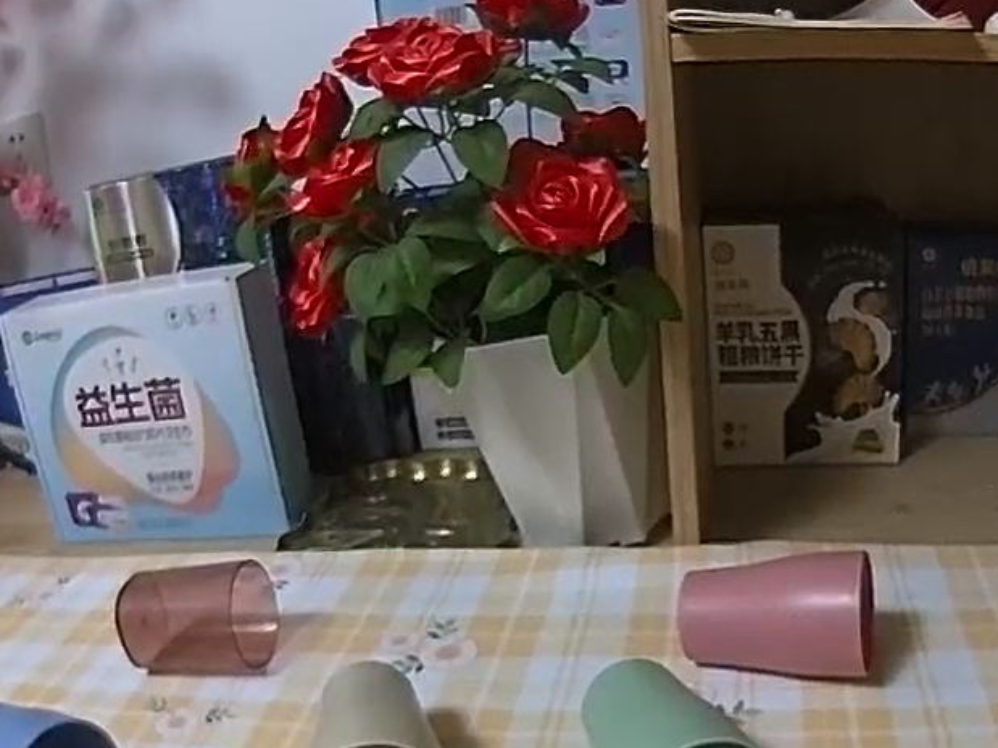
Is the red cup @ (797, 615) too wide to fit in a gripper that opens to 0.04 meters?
Yep
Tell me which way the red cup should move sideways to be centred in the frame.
Left
